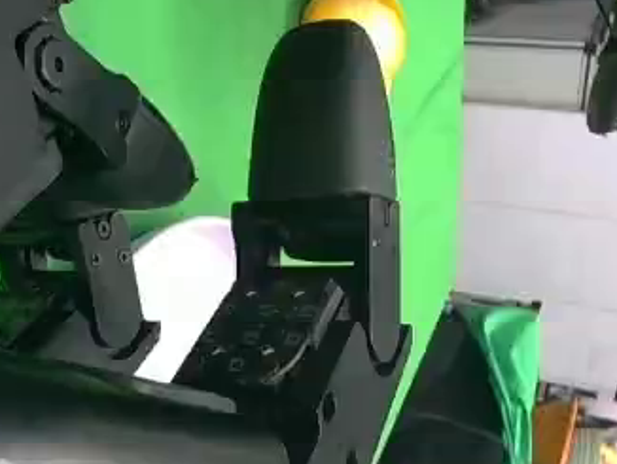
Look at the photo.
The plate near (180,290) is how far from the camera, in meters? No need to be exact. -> Approx. 0.31 m.
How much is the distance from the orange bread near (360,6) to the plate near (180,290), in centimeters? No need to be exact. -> Approx. 17 cm.
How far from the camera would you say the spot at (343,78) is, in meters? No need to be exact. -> Approx. 0.13 m.
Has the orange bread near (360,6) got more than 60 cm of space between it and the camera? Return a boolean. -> False
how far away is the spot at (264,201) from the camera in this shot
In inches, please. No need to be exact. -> Approx. 5 in.
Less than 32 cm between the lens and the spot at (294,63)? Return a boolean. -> True
